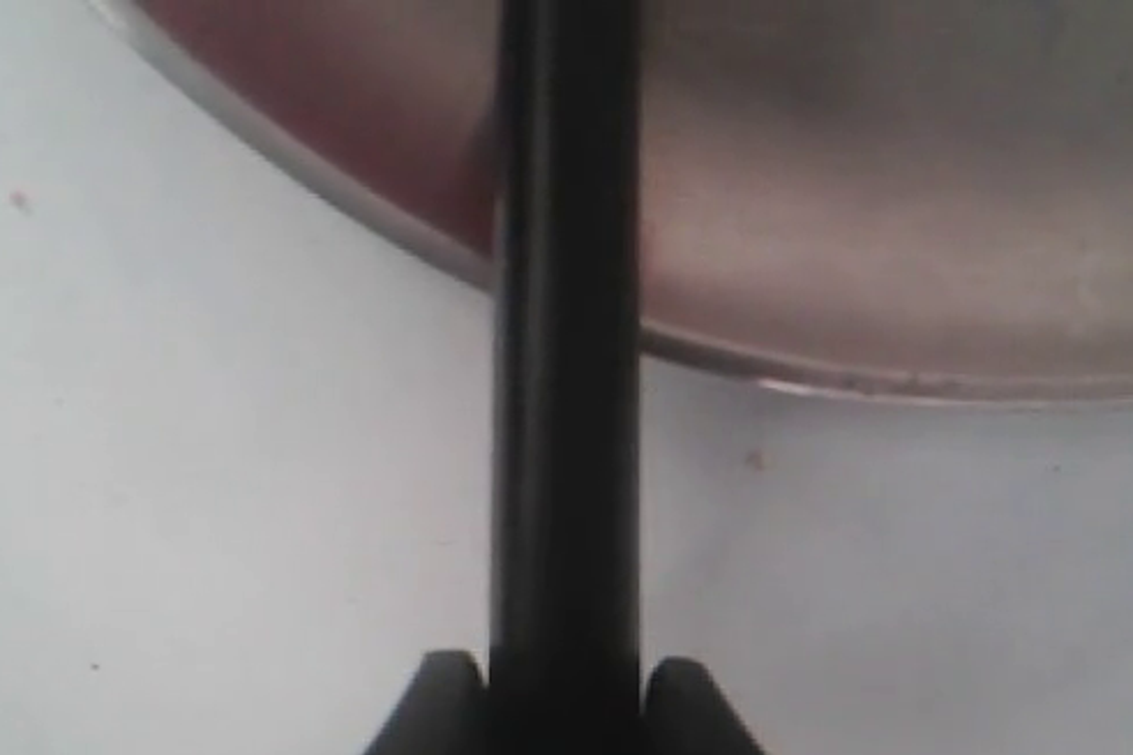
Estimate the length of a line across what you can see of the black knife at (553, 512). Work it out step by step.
True size: about 1.5 cm
Edges: (492, 512), (638, 512)
Apparent size = 638 - 492 = 146 px
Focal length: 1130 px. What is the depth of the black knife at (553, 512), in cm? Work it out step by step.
Distance from the camera = focal length * true size / apparent size = 1130 * 1.5 / 146 = 11.6 cm
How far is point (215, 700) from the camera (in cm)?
17.0
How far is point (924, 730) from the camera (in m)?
0.158
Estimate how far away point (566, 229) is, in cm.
11.6
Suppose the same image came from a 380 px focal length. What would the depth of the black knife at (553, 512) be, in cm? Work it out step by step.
Distance from the camera = focal length * true size / apparent size = 380 * 1.5 / 146 = 3.9 cm
